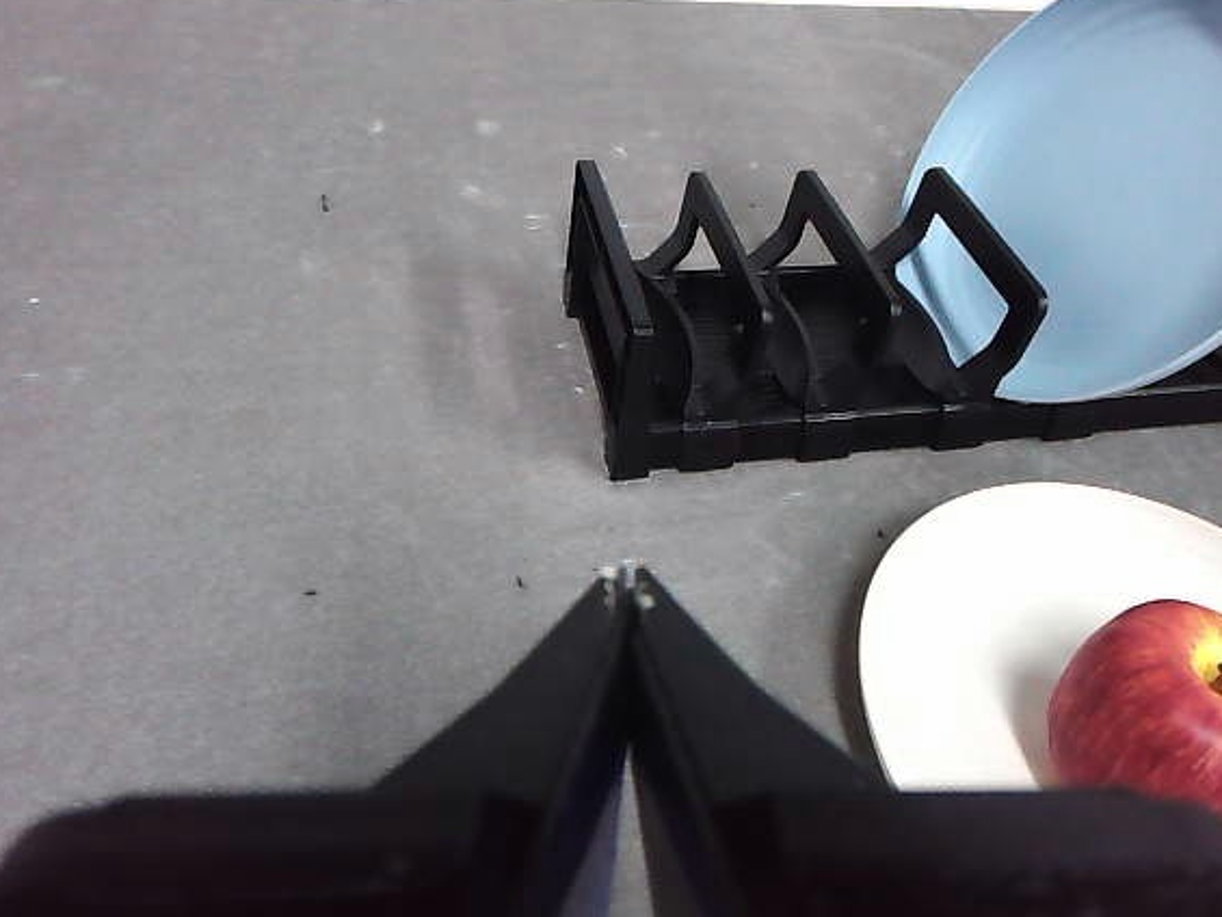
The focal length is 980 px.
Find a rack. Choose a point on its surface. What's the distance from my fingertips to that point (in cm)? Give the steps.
Where the fingertips would meet: pixel (625, 602), depth ≈ 13.3 cm
Rack: pixel (755, 357), depth ≈ 37.9 cm
Ahead = object depth - fingertip depth = 37.9 - 13.3 = 24.6 cm
Right of the fingertips ≈ 5.0 cm
Down from the fingertips ≈ -4.5 cm
Distance = √(ahead² + right² + down²) = √(24.6² + 5.0² + (-4.5)²) = 25.5 cm
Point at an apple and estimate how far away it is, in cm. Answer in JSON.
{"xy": [1175, 706], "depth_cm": 27.1}
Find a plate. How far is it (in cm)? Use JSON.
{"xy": [983, 602], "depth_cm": 35.5}
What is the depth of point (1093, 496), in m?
0.38
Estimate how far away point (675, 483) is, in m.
0.40
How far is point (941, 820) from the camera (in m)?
0.06
